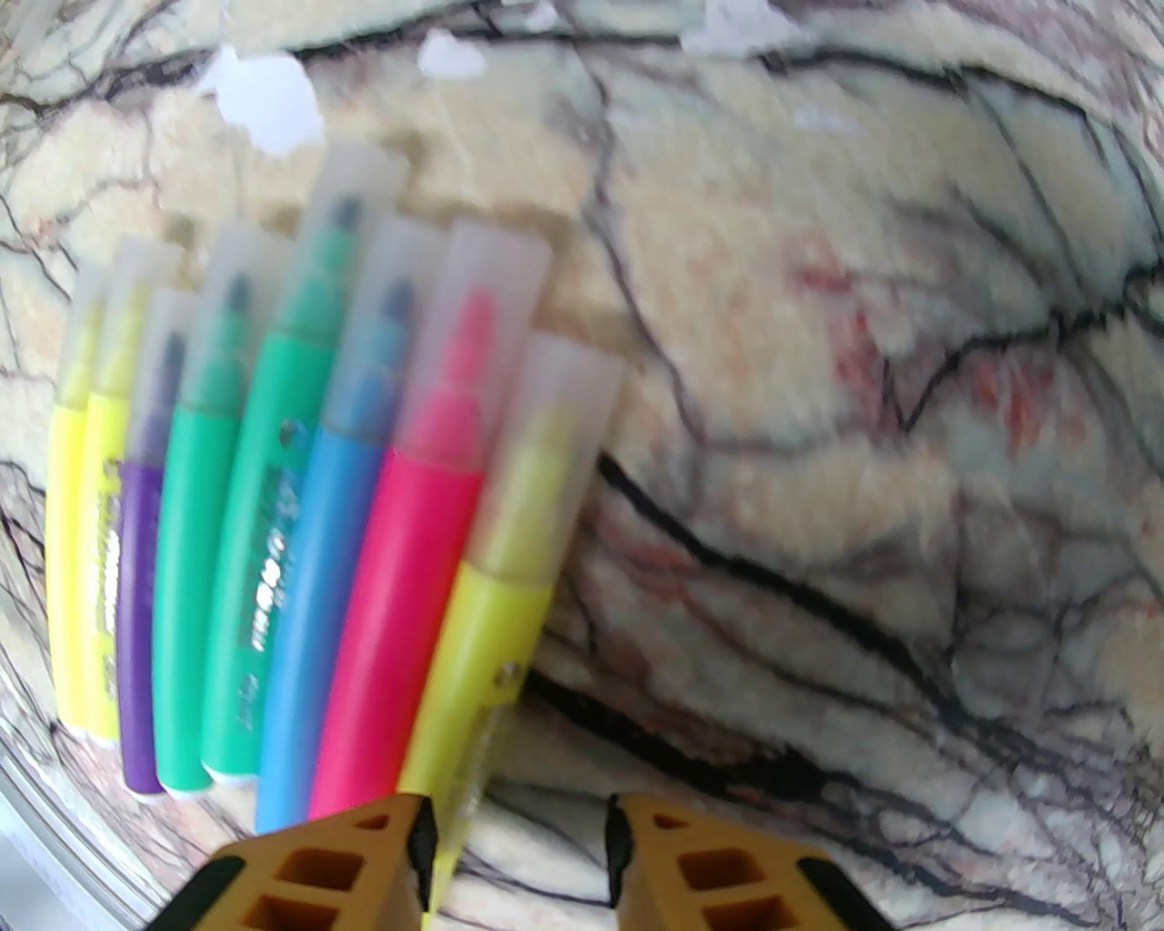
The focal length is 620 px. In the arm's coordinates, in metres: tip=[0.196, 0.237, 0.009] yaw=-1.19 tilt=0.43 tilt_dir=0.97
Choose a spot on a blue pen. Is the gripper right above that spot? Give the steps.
Blue pen: pixel (402, 263)
Where the gripper would land: (553, 738)
Error right in the picture ≈ -0.023 m
Error up in the picture ≈ 0.082 m
Picture right, in the arm's axes = (cos(yaw), sin(yaw)) = (cos(-1.19), sin(-1.19)) = (0.372, -0.928)
Picture up, in the arm's axes = (-sin(yaw), cos(yaw)) = (0.928, 0.372)
Move = error right × picture right + error up × picture up = -0.023 × (0.372, -0.928) + 0.082 × (0.928, 0.372) = (0.068, 0.052) m
Target = tip + move = (0.196, 0.237) + (0.068, 0.052) = (0.264, 0.289) m
Distance to move = √(0.068² + 0.052²) = 0.086 m
Lined up (within 0.02 m)? 0.086 ≥ 0.02, so no
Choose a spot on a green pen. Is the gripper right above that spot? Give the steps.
Green pen: pixel (361, 179)
Where the gripper would land: (553, 738)
Error right in the picture ≈ -0.036 m
Error up in the picture ≈ 0.102 m
Picture right, in the arm's axes = (cos(yaw), sin(yaw)) = (cos(-1.19), sin(-1.19)) = (0.372, -0.928)
Picture up, in the arm's axes = (-sin(yaw), cos(yaw)) = (0.928, 0.372)
Move = error right × picture right + error up × picture up = -0.036 × (0.372, -0.928) + 0.102 × (0.928, 0.372) = (0.081, 0.071) m
Target = tip + move = (0.196, 0.237) + (0.081, 0.071) = (0.277, 0.308) m
Distance to move = √(0.081² + 0.071²) = 0.108 m
Lined up (within 0.02 m)? 0.108 ≥ 0.02, so no
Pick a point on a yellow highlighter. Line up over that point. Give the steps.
Yellow highlighter: pixel (567, 383)
Where the gripper would land: (553, 738)
Error right in the picture ≈ 0.002 m
Error up in the picture ≈ 0.062 m
Picture right, in the arm's axes = (cos(yaw), sin(yaw)) = (cos(-1.19), sin(-1.19)) = (0.372, -0.928)
Picture up, in the arm's axes = (-sin(yaw), cos(yaw)) = (0.928, 0.372)
Move = error right × picture right + error up × picture up = 0.002 × (0.372, -0.928) + 0.062 × (0.928, 0.372) = (0.058, 0.021) m
Target = tip + move = (0.196, 0.237) + (0.058, 0.021) = (0.254, 0.258) m
Distance to move = √(0.058² + 0.021²) = 0.062 m
Lined up before moving (within 0.02 m)? 0.062 ≥ 0.02, so no
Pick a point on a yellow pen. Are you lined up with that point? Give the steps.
Yellow pen: pixel (75, 373)
Where the gripper would land: (553, 738)
Error right in the picture ≈ -0.113 m
Error up in the picture ≈ 0.070 m
Picture right, in the arm's axes = (cos(yaw), sin(yaw)) = (cos(-1.19), sin(-1.19)) = (0.372, -0.928)
Picture up, in the arm's axes = (-sin(yaw), cos(yaw)) = (0.928, 0.372)
Move = error right × picture right + error up × picture up = -0.113 × (0.372, -0.928) + 0.070 × (0.928, 0.372) = (0.023, 0.131) m
Target = tip + move = (0.196, 0.237) + (0.023, 0.131) = (0.219, 0.368) m
Distance to move = √(0.023² + 0.131²) = 0.133 m
Lined up (within 0.02 m)? 0.133 ≥ 0.02, so no
